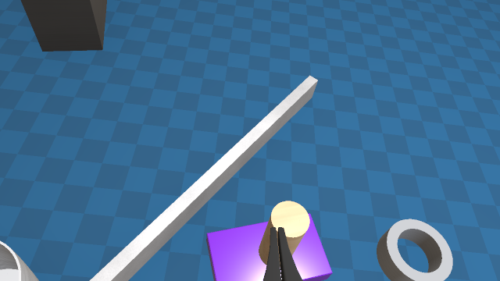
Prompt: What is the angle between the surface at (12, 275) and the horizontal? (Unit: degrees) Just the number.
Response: 0

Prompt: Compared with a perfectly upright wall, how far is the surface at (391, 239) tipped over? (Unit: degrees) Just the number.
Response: 89

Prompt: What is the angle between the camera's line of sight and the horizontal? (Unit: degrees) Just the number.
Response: 53

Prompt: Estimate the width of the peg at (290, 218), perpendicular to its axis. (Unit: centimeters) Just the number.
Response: 2.2

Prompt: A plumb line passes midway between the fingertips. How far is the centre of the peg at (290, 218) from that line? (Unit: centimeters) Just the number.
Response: 2.5

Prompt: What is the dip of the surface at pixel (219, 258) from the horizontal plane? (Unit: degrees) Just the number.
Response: 0

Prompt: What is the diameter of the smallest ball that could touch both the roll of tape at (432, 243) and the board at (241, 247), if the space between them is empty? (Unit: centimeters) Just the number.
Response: 4.3

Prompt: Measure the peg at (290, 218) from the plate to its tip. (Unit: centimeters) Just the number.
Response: 5.3

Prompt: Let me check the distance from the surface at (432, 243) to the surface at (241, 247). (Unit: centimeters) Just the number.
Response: 14.1

